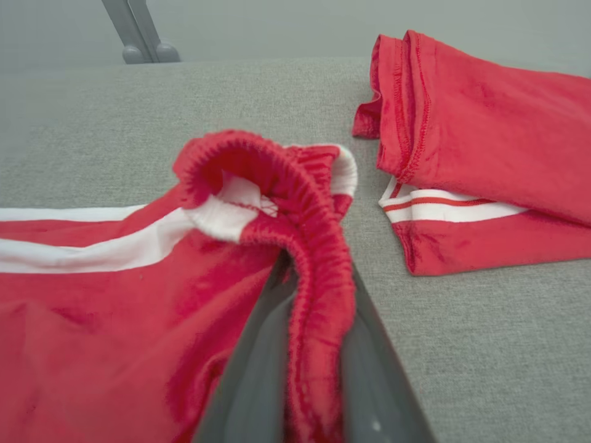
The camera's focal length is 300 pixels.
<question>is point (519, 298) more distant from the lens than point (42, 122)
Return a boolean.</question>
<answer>False</answer>
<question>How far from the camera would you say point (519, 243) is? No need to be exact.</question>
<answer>17 cm.</answer>
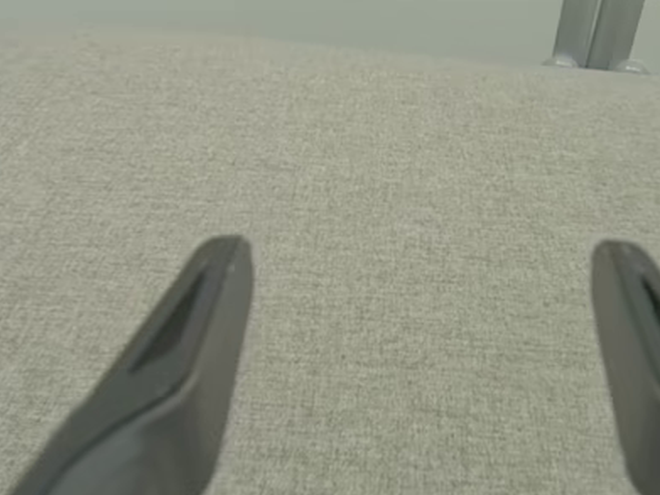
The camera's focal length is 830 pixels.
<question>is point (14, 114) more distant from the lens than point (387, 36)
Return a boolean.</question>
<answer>False</answer>
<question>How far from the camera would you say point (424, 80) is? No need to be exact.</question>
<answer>40 cm.</answer>
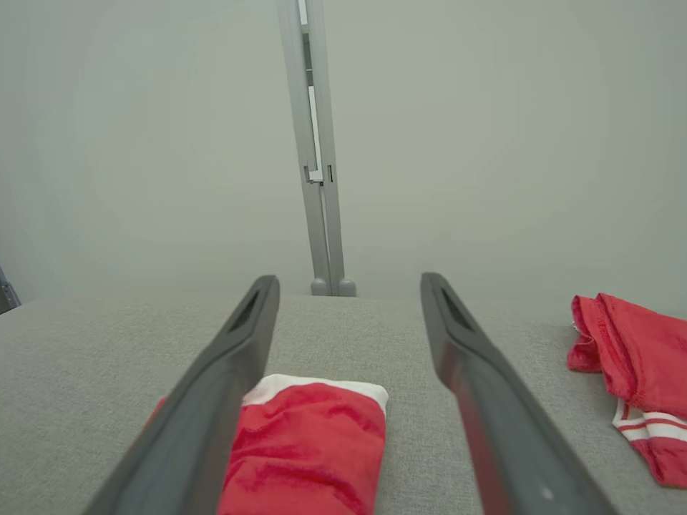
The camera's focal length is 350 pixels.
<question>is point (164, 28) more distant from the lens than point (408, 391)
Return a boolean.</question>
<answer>True</answer>
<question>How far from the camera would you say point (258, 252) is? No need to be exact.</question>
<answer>84 cm.</answer>
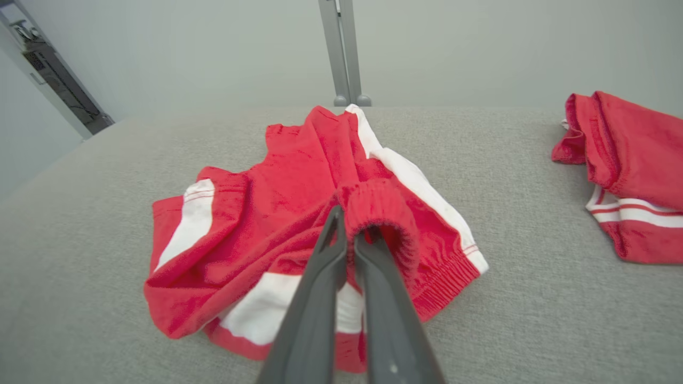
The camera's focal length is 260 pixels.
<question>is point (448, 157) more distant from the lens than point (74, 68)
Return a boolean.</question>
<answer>False</answer>
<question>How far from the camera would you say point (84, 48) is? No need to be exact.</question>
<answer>83 cm.</answer>
